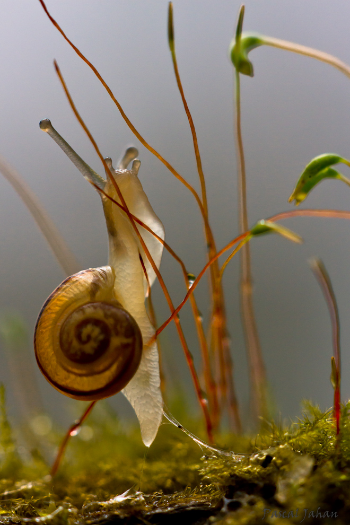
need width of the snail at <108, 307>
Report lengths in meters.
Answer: 0.005m
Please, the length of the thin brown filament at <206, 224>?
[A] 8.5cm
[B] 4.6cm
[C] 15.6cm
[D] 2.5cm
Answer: D
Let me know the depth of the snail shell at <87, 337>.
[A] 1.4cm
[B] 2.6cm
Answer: B
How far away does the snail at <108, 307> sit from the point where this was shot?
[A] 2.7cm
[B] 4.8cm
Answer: A
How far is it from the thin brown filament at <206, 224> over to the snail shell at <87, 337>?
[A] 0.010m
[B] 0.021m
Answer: A
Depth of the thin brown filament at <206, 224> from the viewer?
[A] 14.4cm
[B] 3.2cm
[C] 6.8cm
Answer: B
